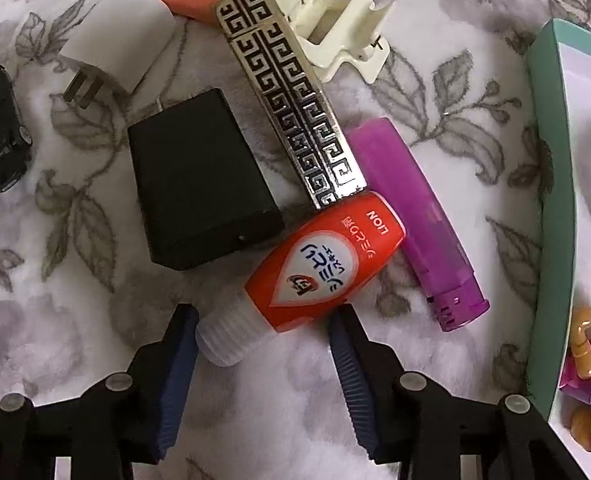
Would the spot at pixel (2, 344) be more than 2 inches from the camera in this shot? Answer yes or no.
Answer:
Yes
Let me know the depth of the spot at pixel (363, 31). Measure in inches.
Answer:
4.7 inches
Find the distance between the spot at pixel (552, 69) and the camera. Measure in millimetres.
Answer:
112 millimetres
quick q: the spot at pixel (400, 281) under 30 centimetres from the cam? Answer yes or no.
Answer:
Yes
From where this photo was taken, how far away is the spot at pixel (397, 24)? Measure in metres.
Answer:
0.143 metres
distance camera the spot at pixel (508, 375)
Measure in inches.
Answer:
4.7 inches
